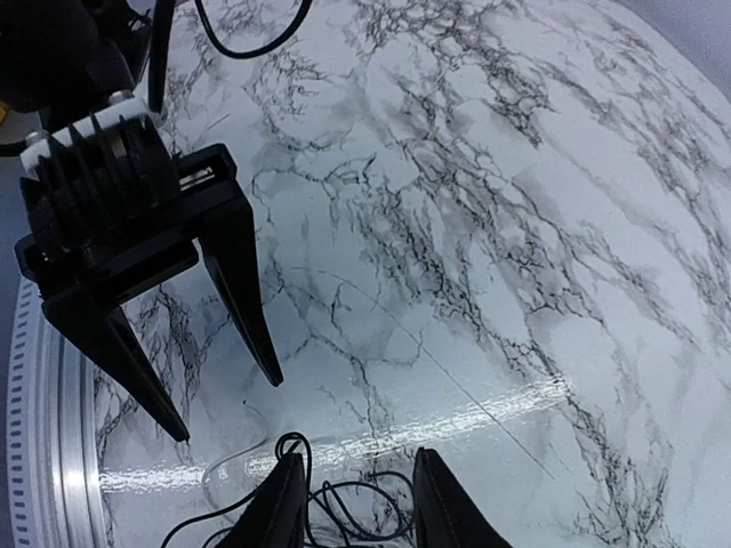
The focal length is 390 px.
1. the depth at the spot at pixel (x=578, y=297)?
228 millimeters.
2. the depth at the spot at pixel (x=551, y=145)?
286 millimeters.
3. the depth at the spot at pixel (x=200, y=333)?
253 millimeters.
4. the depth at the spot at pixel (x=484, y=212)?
266 millimeters.
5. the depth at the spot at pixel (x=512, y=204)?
266 millimeters.
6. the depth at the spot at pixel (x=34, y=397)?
249 millimeters.
